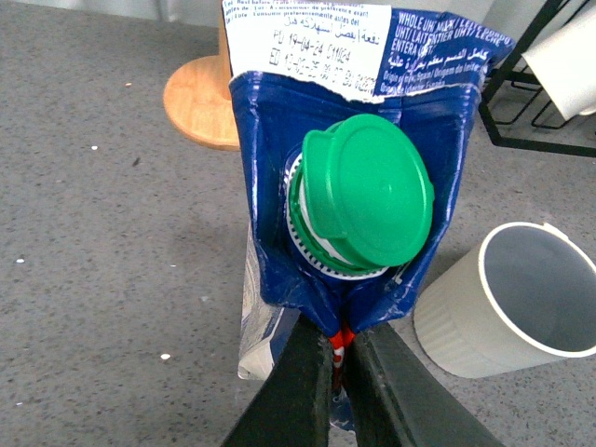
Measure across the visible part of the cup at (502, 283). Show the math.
Actual size ≈ 8.1 cm
Edges: (492, 231), (519, 369)
Size in the image = √((519 - 492)² + (369 - 231)²) = 141 px
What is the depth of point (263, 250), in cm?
7.8
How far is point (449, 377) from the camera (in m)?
0.269
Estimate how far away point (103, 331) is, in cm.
24.4
